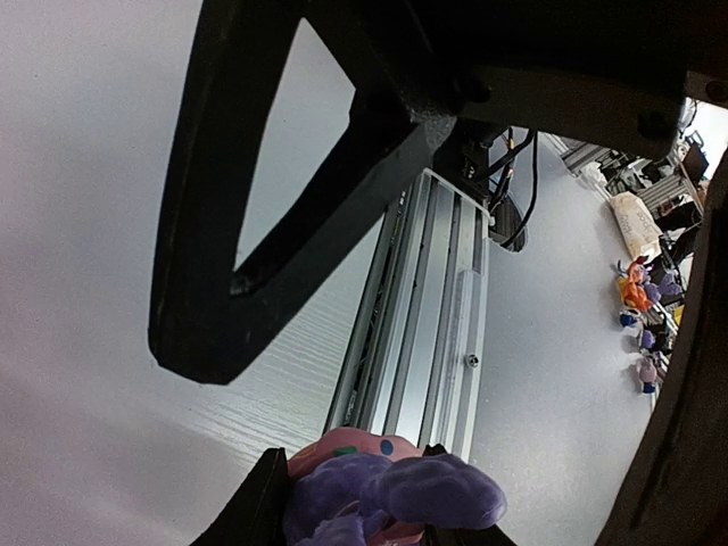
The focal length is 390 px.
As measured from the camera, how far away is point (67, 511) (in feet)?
0.432

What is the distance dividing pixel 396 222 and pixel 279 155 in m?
0.113

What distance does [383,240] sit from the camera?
31.3 centimetres

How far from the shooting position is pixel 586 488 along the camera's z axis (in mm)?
316

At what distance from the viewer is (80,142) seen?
21.0 centimetres

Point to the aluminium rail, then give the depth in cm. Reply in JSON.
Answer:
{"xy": [427, 330], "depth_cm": 28.4}

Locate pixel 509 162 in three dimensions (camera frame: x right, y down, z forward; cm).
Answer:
(17.8, -11.9, 40.8)

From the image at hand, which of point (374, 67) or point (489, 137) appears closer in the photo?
point (374, 67)

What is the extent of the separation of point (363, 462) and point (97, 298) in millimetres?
181

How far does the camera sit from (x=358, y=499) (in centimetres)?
6.7

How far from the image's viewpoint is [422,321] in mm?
286

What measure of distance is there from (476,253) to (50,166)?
354 millimetres

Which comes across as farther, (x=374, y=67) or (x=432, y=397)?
(x=432, y=397)

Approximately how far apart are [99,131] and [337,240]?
0.799 ft

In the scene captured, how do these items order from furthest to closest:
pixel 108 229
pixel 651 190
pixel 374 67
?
1. pixel 651 190
2. pixel 108 229
3. pixel 374 67

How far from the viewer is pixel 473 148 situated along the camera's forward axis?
0.411 m

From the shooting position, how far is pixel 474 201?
38.7 centimetres

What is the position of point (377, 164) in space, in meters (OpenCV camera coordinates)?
(0.005, -0.021, 0.077)
